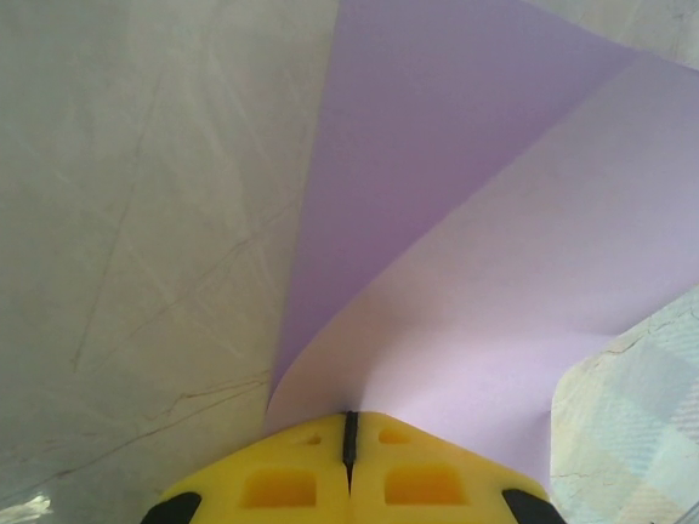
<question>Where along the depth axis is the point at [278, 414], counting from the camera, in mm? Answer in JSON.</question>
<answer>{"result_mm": 80}</answer>
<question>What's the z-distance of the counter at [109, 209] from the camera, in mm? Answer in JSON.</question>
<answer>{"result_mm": 51}</answer>
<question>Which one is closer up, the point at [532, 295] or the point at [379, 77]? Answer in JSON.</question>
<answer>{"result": "point at [379, 77]"}</answer>
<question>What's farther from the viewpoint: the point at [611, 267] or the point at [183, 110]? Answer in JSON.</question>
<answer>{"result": "point at [611, 267]"}</answer>
